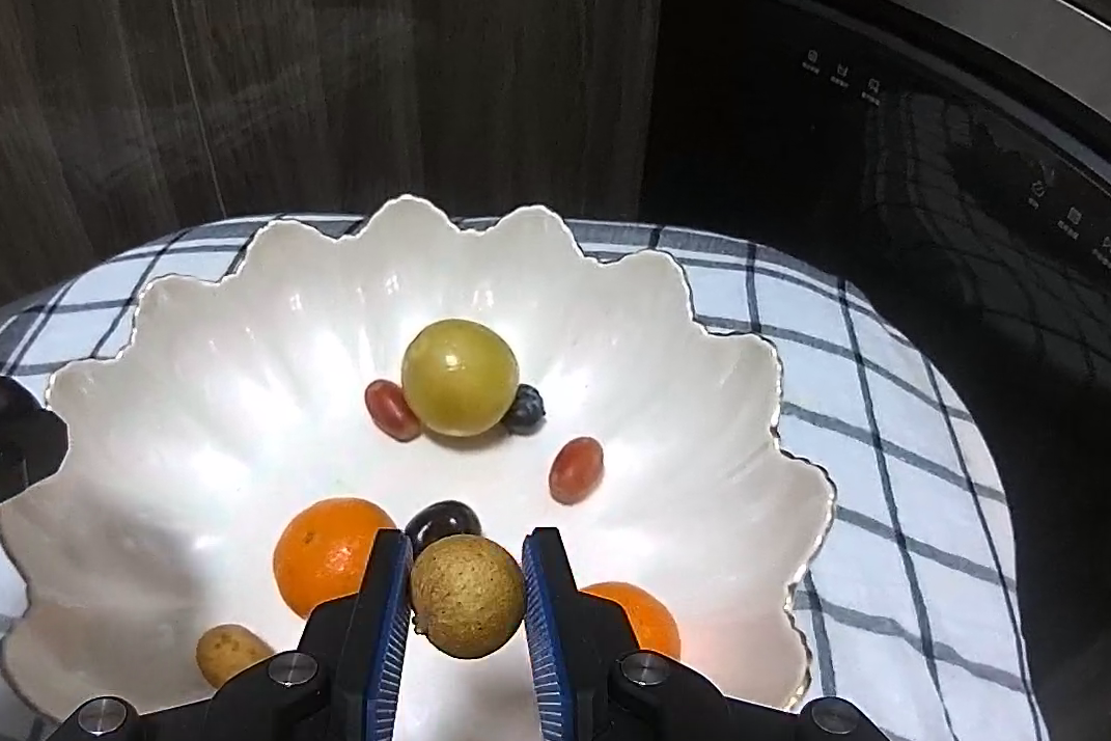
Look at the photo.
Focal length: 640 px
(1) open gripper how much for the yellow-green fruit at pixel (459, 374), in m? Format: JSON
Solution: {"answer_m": 0.05}
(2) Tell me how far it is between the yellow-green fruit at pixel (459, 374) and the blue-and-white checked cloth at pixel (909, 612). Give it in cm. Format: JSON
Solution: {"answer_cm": 21}
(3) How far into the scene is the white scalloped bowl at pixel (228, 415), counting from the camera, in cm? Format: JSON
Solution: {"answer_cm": 27}
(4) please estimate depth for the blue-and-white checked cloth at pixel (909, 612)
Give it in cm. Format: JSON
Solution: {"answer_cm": 20}
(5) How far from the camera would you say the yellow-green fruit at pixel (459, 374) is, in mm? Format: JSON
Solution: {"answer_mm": 248}
